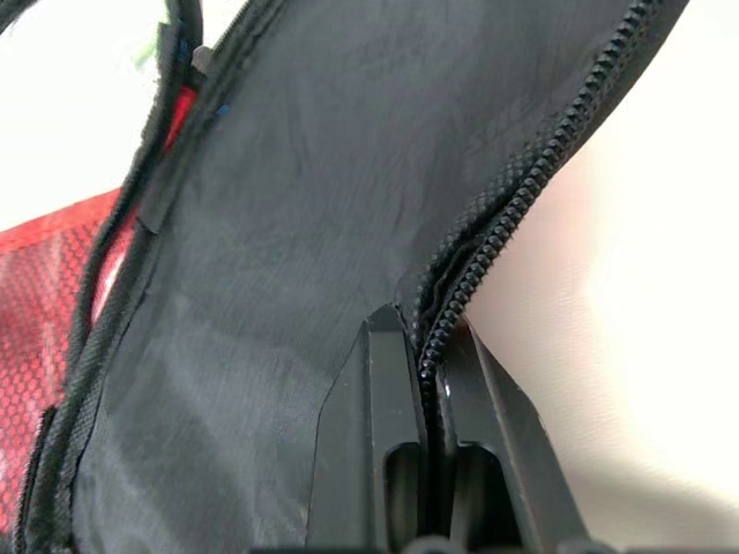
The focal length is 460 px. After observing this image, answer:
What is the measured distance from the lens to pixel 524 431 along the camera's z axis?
62 mm

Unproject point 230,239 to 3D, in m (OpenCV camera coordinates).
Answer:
(-0.045, -0.013, 0.154)

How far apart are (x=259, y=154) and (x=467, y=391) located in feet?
0.403

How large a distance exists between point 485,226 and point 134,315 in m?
0.142

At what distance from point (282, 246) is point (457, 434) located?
0.092 meters

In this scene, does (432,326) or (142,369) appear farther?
(142,369)

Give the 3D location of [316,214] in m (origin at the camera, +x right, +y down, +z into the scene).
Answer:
(-0.014, -0.019, 0.138)

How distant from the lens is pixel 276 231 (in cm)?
14.4

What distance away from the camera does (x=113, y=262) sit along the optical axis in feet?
0.599

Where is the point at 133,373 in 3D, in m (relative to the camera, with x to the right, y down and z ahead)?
(-0.079, 0.033, 0.155)

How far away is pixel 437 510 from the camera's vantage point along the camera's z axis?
0.215 feet

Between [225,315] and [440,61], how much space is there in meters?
0.098

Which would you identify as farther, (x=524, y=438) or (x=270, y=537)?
(x=270, y=537)

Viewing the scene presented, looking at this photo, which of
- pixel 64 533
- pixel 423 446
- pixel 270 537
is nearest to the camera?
pixel 423 446

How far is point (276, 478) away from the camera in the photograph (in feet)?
0.359

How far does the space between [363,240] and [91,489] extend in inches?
4.76

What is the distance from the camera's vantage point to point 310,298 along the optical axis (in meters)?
0.127

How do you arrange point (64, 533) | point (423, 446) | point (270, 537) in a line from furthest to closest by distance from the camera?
point (64, 533), point (270, 537), point (423, 446)

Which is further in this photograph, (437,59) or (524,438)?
(437,59)

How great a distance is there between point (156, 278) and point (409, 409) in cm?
13.5

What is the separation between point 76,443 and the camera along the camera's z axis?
0.512ft

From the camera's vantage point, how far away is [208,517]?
11.7 centimetres

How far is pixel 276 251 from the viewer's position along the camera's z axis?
140mm
